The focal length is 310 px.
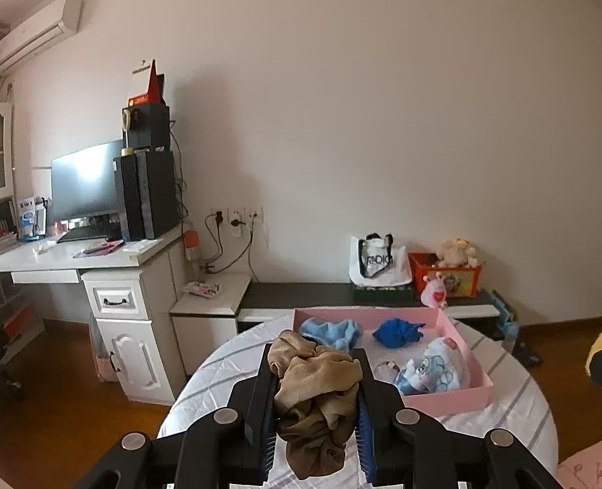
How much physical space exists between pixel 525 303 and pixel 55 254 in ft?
8.958

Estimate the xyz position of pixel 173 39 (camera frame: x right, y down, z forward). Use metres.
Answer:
(-0.702, -1.150, 1.384)

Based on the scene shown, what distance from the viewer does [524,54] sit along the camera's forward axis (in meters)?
1.241

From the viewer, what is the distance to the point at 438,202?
1.533 meters

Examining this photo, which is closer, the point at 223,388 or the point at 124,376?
the point at 223,388

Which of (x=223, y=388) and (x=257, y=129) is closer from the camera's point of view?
(x=223, y=388)

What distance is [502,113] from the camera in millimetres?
1364

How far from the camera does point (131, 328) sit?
1.197 metres

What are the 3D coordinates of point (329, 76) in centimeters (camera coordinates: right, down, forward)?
(12.9, -83.4, 140.5)

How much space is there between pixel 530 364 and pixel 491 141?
4.264 feet

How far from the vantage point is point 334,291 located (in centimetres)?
156.6

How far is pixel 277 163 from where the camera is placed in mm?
1536

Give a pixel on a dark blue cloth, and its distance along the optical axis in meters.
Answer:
[397, 332], 0.539 meters

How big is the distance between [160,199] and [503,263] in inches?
73.78

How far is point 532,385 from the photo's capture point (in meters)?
0.403

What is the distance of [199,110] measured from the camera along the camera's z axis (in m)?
1.483

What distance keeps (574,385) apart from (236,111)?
7.895 ft

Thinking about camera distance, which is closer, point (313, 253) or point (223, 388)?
point (223, 388)

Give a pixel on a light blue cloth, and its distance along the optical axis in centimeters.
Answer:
(331,332), 54.3 centimeters
